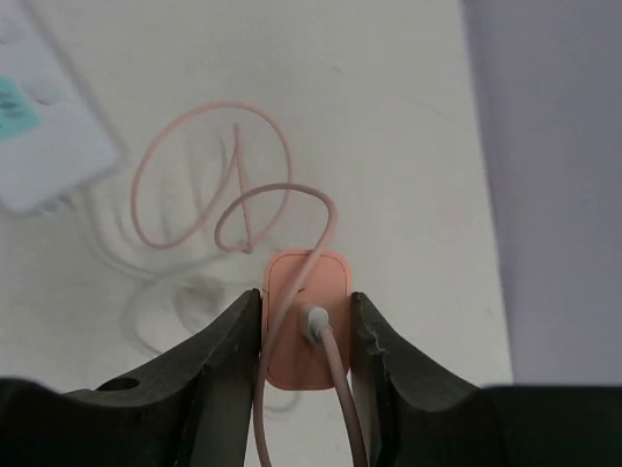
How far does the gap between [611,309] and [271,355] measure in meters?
0.402

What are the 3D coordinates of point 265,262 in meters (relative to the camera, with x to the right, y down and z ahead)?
(-0.039, 0.025, 0.387)

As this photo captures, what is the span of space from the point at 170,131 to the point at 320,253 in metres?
0.263

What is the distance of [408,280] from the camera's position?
1.470ft

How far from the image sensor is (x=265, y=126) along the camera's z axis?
0.390m

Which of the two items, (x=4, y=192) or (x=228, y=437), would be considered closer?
(x=228, y=437)

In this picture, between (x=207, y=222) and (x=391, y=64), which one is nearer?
(x=207, y=222)

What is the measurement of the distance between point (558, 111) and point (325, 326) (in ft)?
1.338

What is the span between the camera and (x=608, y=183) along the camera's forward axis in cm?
39.2

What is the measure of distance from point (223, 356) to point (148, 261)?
27.4 cm

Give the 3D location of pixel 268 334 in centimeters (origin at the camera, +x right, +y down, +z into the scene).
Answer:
(-1.2, 2.9, 12.8)

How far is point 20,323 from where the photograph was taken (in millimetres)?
312

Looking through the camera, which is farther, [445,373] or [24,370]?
[24,370]

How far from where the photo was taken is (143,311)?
13.60 inches

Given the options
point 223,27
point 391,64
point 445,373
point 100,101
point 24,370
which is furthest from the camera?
point 391,64

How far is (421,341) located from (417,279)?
0.064 metres

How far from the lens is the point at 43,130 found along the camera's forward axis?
295 mm

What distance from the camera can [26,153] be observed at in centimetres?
29.0

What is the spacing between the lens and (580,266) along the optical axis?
1.401 feet

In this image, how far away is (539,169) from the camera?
45.4cm

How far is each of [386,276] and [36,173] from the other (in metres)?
0.298

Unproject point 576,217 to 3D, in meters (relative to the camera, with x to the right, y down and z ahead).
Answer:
(0.255, -0.015, 0.424)

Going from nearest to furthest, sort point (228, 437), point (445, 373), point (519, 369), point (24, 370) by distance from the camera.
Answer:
point (445, 373)
point (228, 437)
point (24, 370)
point (519, 369)
